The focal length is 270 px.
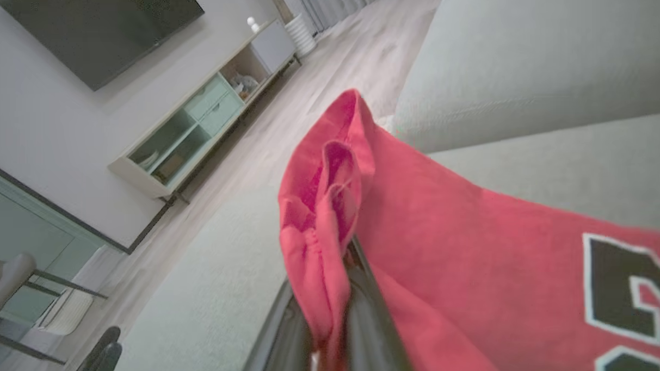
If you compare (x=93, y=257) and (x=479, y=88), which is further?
(x=93, y=257)

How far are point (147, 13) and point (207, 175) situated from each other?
1.29m

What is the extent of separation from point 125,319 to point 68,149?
1.17m

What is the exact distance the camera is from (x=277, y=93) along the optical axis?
2.76 m

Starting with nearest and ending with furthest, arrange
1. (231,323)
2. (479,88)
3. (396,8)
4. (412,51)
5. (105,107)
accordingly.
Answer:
(231,323) → (479,88) → (412,51) → (105,107) → (396,8)

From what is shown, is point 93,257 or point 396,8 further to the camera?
point 396,8

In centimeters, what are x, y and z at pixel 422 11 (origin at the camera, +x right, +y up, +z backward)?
(66.5, 125.3, -202.7)

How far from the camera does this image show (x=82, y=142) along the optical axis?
1.74 m

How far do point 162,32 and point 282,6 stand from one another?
4.820ft

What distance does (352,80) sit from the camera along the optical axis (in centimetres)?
181.5

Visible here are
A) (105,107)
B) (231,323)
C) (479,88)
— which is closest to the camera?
(231,323)

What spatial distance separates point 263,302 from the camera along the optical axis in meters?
0.29

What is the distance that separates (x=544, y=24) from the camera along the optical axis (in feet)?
1.36

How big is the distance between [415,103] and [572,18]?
0.24 meters

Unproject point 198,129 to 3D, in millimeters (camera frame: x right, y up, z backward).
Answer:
(-990, 421, -2041)

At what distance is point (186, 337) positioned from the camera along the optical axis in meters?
0.33

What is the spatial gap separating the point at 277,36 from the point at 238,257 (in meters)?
2.87

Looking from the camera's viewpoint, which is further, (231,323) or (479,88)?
(479,88)

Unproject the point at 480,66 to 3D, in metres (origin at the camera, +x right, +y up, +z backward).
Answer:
(0.240, 0.189, -0.442)

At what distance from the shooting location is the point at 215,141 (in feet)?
6.84

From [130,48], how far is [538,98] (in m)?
2.49

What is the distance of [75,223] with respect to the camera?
1699 millimetres

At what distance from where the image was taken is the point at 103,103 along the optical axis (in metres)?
1.84
